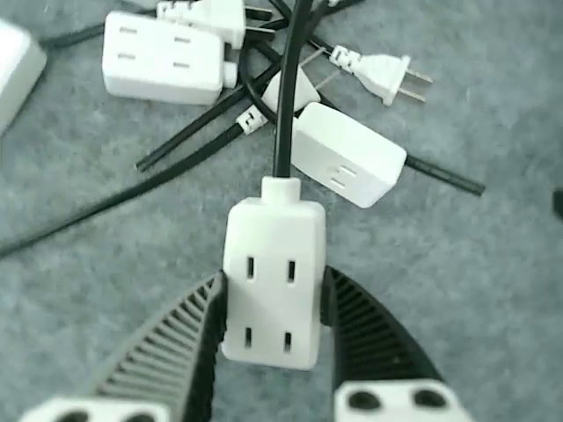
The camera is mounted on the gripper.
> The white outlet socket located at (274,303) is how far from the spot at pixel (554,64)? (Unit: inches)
about 7.1 inches
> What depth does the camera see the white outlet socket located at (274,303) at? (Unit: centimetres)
about 12.6 centimetres
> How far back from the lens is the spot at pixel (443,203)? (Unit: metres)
about 0.191 metres
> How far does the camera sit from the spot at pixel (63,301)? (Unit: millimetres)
about 166 millimetres
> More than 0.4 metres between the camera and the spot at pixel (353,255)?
no
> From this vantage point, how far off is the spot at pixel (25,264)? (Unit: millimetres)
about 163 millimetres
